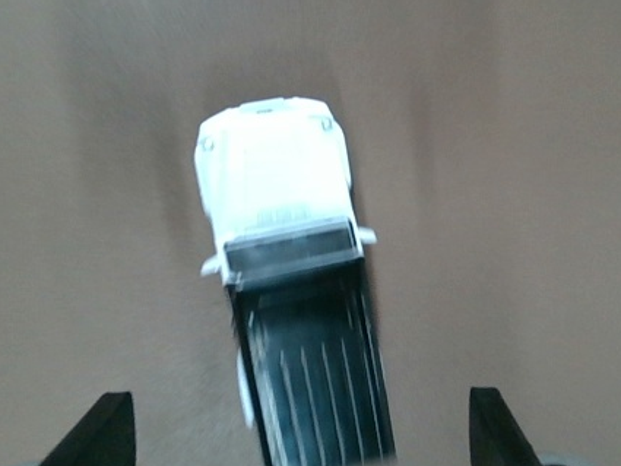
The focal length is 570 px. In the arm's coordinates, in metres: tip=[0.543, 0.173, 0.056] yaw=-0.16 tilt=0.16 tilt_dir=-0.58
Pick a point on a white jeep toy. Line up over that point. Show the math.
White jeep toy: pixel (292, 311)
Spot straight below the gripper: (304, 397)
Offset right in the image ≈ -0.002 m
Offset up in the image ≈ 0.026 m
Image right, in the arm's axes = (cos(yaw), sin(yaw)) = (cos(-0.16), sin(-0.16)) = (0.987, -0.159)
Image up, in the arm's axes = (-sin(yaw), cos(yaw)) = (0.159, 0.987)
Move = offset right * image right + offset up * image up = -0.002 * (0.987, -0.159) + 0.026 * (0.159, 0.987) = (0.002, 0.026) m
Goal = tip + move = (0.543, 0.173) + (0.002, 0.026) = (0.545, 0.199) m
Length of the move = sqrt(0.002^2 + 0.026^2) = 0.026 m
Lined up before the move (within 0.02 m)? 0.026 >= 0.02, so no
